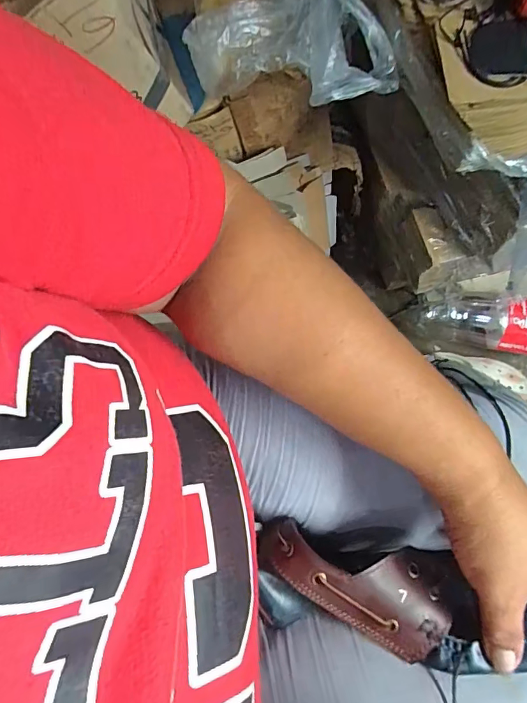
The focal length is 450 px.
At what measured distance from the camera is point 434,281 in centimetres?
63.7

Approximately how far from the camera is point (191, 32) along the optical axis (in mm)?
424

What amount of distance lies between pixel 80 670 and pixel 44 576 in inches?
1.42

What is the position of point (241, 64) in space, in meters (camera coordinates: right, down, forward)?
(-0.018, -0.257, 0.410)

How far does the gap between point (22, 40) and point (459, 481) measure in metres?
0.26

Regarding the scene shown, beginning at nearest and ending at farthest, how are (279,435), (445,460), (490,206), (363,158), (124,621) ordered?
(124,621)
(445,460)
(279,435)
(490,206)
(363,158)

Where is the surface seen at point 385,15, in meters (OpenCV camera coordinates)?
(0.108, -0.297, 0.393)

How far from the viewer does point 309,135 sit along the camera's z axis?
0.57 metres

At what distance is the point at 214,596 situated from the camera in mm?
195

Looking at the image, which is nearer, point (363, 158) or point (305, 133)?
point (305, 133)

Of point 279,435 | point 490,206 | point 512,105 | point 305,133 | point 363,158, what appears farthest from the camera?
point 363,158

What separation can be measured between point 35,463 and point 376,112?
1.987ft

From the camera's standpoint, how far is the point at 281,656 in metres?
0.28

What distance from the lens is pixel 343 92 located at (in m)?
0.39

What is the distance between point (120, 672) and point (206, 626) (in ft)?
0.18

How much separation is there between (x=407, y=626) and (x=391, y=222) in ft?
1.74

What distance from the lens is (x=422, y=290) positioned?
0.65 metres

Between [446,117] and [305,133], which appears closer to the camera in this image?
[446,117]

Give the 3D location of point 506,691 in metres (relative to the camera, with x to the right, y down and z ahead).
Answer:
(0.139, 0.193, 0.247)

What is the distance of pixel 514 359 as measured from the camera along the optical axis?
72.9 centimetres

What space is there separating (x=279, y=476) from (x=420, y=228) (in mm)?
437

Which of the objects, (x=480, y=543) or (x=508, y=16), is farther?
(x=508, y=16)

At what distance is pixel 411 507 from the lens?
294mm
